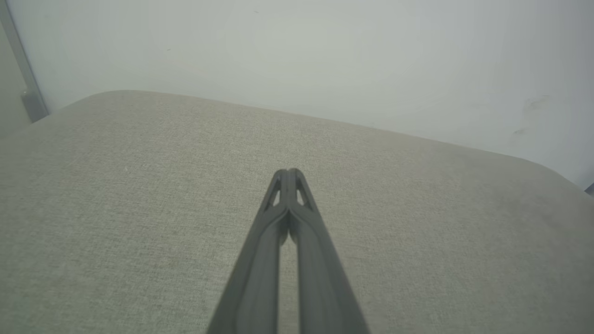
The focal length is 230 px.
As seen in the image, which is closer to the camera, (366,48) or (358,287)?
(358,287)

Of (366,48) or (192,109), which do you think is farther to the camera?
(366,48)

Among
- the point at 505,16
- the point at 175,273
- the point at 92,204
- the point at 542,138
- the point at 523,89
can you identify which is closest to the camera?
the point at 175,273

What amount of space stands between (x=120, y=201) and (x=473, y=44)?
77.5 cm

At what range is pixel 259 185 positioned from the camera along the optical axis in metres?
0.271

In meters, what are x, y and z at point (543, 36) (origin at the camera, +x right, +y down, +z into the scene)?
(0.631, -0.311, 0.534)

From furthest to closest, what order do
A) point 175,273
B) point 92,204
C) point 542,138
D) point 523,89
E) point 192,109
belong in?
point 542,138
point 523,89
point 192,109
point 92,204
point 175,273

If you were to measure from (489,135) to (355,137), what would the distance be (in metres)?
0.572

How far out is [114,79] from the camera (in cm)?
62.2

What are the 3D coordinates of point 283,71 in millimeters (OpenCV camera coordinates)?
(-29, -231, 600)

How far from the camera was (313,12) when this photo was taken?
1.717 feet

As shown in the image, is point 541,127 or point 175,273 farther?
point 541,127

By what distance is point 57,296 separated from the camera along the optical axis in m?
0.149

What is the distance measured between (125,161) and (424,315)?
1.130ft

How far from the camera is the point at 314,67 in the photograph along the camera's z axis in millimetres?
593

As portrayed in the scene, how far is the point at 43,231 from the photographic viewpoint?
0.596 feet

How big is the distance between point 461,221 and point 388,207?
98 mm

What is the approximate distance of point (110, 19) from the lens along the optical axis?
1.766 feet

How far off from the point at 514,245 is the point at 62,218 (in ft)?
1.593

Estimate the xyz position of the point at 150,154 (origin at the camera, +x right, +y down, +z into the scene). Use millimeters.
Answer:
(-179, -6, 282)

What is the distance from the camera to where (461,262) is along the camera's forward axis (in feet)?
0.770

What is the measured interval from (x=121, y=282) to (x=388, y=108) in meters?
0.673

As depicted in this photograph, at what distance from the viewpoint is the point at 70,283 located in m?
0.157
